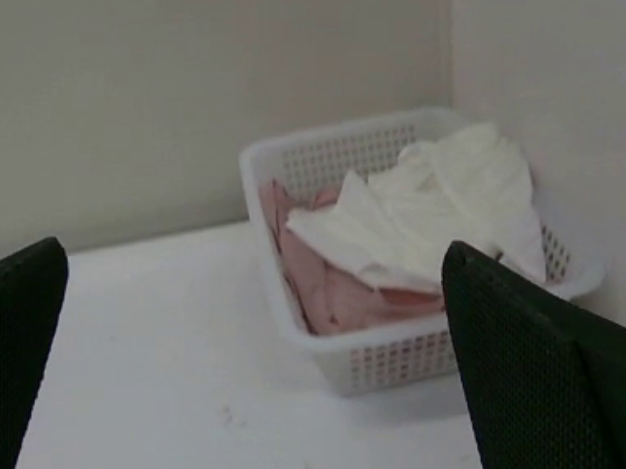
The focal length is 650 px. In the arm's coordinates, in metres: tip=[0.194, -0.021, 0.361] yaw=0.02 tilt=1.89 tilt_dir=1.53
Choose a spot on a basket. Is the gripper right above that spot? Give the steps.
Basket: pixel (370, 359)
Where the gripper would land: below the image
Gap right in the image ≈ 0.033 m
Gap up in the image ≈ 0.247 m
Image right, in the arm's axes = (cos(yaw), sin(yaw)) = (cos(0.02), sin(0.02)) = (1.000, 0.020)
Image up, in the arm's axes = (-sin(yaw), cos(yaw)) = (-0.020, 1.000)
Move = gap right × image right + gap up × image up = 0.033 × (1.000, 0.020) + 0.247 × (-0.020, 1.000) = (0.028, 0.248) m
Target = tip + move = (0.194, -0.021) + (0.028, 0.248) = (0.222, 0.227) m
Length of the move = √(0.028² + 0.248²) = 0.250 m
Lined up (within 0.02 m)? 0.250 ≥ 0.02, so no
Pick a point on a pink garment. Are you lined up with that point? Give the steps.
Pink garment: pixel (337, 304)
Where the gripper would land: below the image
Gap right in the image ≈ 0.012 m
Gap up in the image ≈ 0.300 m
Image right, in the arm's axes = (cos(yaw), sin(yaw)) = (cos(0.02), sin(0.02)) = (1.000, 0.020)
Image up, in the arm's axes = (-sin(yaw), cos(yaw)) = (-0.020, 1.000)
Move = gap right × image right + gap up × image up = 0.012 × (1.000, 0.020) + 0.300 × (-0.020, 1.000) = (0.006, 0.300) m
Target = tip + move = (0.194, -0.021) + (0.006, 0.300) = (0.200, 0.279) m
Length of the move = √(0.006² + 0.300²) = 0.300 m
Lined up (within 0.02 m)? 0.300 ≥ 0.02, so no
